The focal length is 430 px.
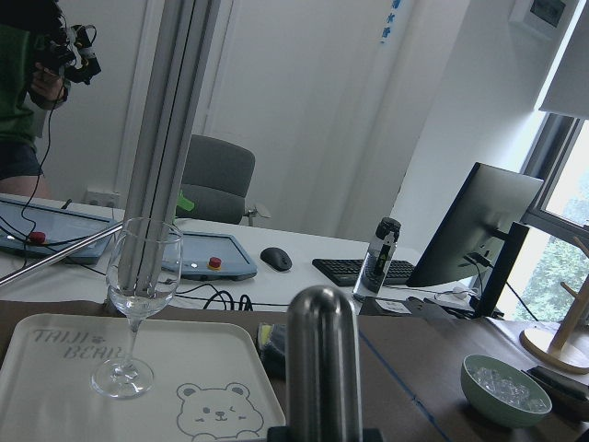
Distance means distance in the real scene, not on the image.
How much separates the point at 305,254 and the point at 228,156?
116.9cm

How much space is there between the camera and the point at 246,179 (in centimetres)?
245.7

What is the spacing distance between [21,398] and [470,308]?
4.079ft

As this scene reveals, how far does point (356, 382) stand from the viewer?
0.393ft

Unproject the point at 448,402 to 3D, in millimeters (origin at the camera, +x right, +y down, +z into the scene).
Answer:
(239, 279, 665)

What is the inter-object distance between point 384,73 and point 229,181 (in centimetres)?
132.4

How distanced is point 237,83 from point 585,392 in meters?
2.58

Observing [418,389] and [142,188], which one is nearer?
[142,188]

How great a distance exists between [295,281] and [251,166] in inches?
54.22

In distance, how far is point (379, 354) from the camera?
74.1 cm

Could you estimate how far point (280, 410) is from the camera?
52.6 cm

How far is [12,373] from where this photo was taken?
1.535ft

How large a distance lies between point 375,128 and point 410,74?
400 mm

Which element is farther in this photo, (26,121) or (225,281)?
(26,121)

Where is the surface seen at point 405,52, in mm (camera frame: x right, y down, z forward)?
(709, -1095, 2749)

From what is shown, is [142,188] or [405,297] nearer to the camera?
[142,188]

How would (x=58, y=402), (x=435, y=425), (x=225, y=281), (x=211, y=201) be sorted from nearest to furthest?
(x=58, y=402) → (x=435, y=425) → (x=225, y=281) → (x=211, y=201)

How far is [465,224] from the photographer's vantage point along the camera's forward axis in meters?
1.01

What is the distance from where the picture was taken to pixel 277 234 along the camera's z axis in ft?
5.10

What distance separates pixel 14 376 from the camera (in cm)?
46.6

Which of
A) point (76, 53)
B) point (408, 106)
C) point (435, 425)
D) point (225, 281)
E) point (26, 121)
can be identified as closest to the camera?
point (435, 425)

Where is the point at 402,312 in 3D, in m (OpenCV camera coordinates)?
(0.258, 0.213, 1.025)

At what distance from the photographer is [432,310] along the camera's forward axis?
1093 mm
